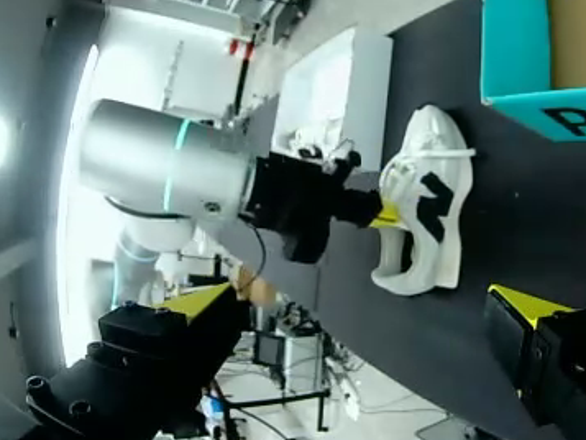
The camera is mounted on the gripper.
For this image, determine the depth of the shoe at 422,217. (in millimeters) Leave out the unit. 448
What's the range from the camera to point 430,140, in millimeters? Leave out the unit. 456
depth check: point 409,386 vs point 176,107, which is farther point 176,107
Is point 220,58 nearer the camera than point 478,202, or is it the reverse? point 478,202
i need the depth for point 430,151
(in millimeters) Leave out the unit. 444
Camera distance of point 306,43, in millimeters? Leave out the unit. 3169
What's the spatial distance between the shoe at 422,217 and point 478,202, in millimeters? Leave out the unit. 88
